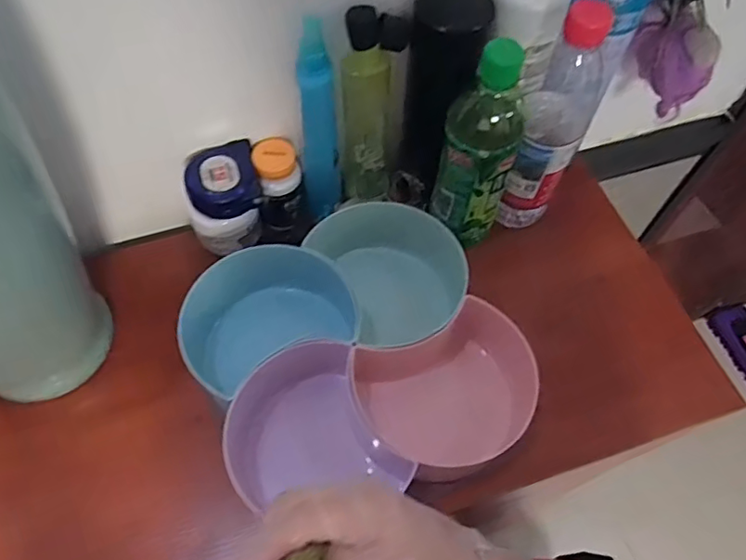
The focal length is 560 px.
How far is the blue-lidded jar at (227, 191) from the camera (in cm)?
54.1
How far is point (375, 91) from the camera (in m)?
0.498
